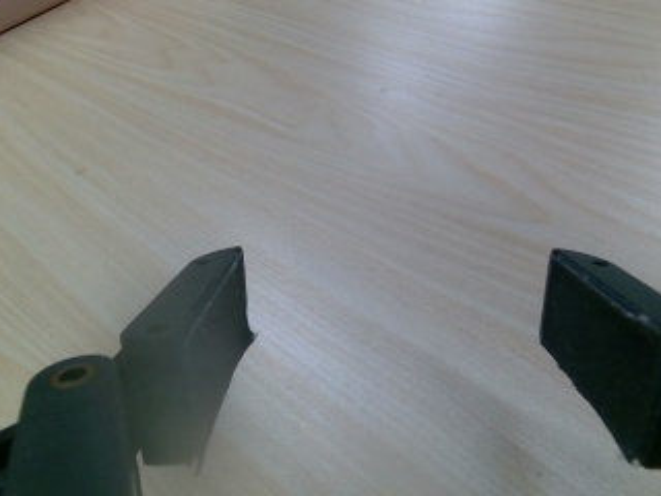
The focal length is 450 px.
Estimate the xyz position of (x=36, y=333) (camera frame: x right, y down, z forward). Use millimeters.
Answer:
(-113, 33, 178)

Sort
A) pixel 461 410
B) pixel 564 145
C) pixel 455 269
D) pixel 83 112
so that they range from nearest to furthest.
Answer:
pixel 461 410
pixel 455 269
pixel 564 145
pixel 83 112

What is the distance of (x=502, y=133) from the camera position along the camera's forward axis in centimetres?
20.4

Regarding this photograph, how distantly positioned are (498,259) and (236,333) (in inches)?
4.26

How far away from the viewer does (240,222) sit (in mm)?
196

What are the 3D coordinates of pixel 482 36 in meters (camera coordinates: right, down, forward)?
(0.088, -0.123, 0.254)

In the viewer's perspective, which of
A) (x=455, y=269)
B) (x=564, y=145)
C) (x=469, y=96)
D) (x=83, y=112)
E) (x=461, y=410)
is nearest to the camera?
(x=461, y=410)

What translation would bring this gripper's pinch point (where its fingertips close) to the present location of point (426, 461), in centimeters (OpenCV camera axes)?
(1.3, 5.5, 1.6)

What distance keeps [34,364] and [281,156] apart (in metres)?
0.131

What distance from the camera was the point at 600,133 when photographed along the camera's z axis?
0.636 ft

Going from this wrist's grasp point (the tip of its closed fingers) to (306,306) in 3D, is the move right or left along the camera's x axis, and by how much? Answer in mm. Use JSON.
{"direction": "left", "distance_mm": 23}

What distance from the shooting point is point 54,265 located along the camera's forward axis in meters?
0.199

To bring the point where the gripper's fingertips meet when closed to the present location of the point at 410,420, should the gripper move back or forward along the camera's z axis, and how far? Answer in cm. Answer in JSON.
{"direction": "forward", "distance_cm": 2.3}

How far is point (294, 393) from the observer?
0.480 feet

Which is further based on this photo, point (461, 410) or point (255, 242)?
point (255, 242)

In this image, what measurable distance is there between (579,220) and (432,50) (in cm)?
13.8

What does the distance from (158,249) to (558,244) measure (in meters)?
0.161

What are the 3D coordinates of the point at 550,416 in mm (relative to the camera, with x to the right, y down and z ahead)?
(65, 50, 129)

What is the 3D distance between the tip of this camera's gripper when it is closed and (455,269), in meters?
0.061

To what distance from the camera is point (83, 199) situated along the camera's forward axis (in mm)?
222

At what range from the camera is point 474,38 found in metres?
0.255

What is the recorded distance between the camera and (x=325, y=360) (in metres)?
0.151

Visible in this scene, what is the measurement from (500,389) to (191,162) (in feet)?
0.572

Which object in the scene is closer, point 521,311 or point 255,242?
point 521,311

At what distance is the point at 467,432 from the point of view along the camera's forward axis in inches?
5.13
